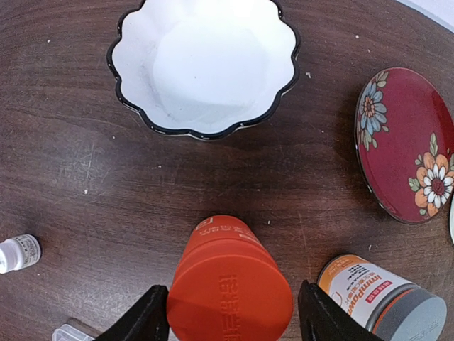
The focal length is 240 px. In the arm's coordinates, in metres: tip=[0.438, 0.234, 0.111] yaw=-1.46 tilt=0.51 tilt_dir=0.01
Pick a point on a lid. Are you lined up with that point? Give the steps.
Lid: pixel (232, 296)
Spot straight below the gripper: (234, 297)
Gap right in the image: about -0.001 m
Gap up in the image: about 0.005 m
Image right, in the arm's axes = (cos(yaw), sin(yaw)) = (cos(-1.46), sin(-1.46)) = (0.111, -0.994)
Image up, in the arm's axes = (-sin(yaw), cos(yaw)) = (0.994, 0.111)
Move = gap right * image right + gap up * image up = -0.001 * (0.111, -0.994) + 0.005 * (0.994, 0.111) = (0.005, 0.002) m
Target = tip + move = (0.438, 0.234) + (0.005, 0.002) = (0.443, 0.236) m
Distance to move = sqrt(0.005^2 + 0.002^2) = 0.005 m
Lined up (within 0.02 m)? 0.005 < 0.02, so yes
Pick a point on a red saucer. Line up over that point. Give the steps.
Red saucer: pixel (404, 129)
Spot straight below the gripper: (234, 297)
Gap right in the image: about 0.181 m
Gap up in the image: about 0.101 m
Image right, in the arm's axes = (cos(yaw), sin(yaw)) = (cos(-1.46), sin(-1.46)) = (0.111, -0.994)
Image up, in the arm's axes = (-sin(yaw), cos(yaw)) = (0.994, 0.111)
Move = gap right * image right + gap up * image up = 0.181 * (0.111, -0.994) + 0.101 * (0.994, 0.111) = (0.120, -0.169) m
Target = tip + move = (0.438, 0.234) + (0.120, -0.169) = (0.558, 0.065) m
Distance to move = sqrt(0.120^2 + (-0.169)^2) = 0.207 m
Lined up before moving (within 0.02 m)? 0.207 >= 0.02, so no
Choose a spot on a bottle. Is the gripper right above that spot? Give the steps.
Bottle: pixel (29, 251)
Spot straight below the gripper: (234, 297)
Gap right in the image: about -0.184 m
Gap up in the image: about -0.013 m (measured in the arm's xy plane; from this camera angle, the point appears above the landing spot)
Image right, in the arm's axes = (cos(yaw), sin(yaw)) = (cos(-1.46), sin(-1.46)) = (0.111, -0.994)
Image up, in the arm's axes = (-sin(yaw), cos(yaw)) = (0.994, 0.111)
Move = gap right * image right + gap up * image up = -0.184 * (0.111, -0.994) + (-0.013) * (0.994, 0.111) = (-0.033, 0.181) m
Target = tip + move = (0.438, 0.234) + (-0.033, 0.181) = (0.405, 0.415) m
Distance to move = sqrt((-0.033)^2 + 0.181^2) = 0.184 m
Lined up (within 0.02 m)? 0.184 >= 0.02, so no
